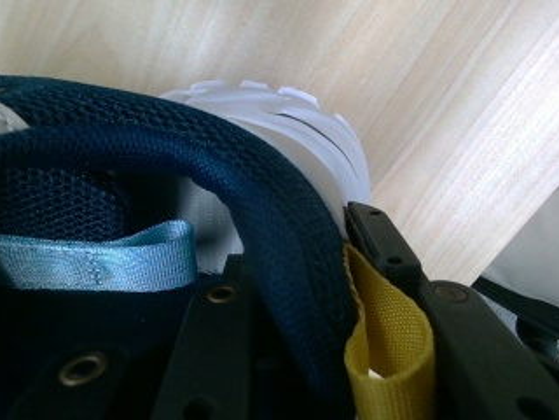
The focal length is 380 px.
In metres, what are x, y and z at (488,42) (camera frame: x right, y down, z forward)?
(0.104, -0.084, 0.188)

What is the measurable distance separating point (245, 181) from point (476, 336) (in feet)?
0.157

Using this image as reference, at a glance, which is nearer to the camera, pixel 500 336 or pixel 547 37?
pixel 500 336

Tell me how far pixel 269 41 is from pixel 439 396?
175 millimetres

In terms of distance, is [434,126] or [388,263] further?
[434,126]

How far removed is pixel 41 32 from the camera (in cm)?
19.0

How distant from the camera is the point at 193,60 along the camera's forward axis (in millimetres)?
193

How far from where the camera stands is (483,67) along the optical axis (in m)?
0.192

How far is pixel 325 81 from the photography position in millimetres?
196

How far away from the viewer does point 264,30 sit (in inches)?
7.40

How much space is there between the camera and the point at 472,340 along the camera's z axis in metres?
0.060

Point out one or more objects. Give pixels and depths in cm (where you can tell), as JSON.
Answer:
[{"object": "padded collar", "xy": [294, 254], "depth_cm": 7.2}, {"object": "white sole", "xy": [303, 132]}]

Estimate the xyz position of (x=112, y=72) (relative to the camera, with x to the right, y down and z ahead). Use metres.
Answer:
(-0.086, -0.071, 0.196)

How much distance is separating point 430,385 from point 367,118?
0.163 metres

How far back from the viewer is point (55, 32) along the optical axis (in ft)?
0.622

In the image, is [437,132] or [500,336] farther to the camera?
[437,132]

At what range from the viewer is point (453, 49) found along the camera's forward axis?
0.622 ft

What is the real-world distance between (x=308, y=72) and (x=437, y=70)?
66 mm
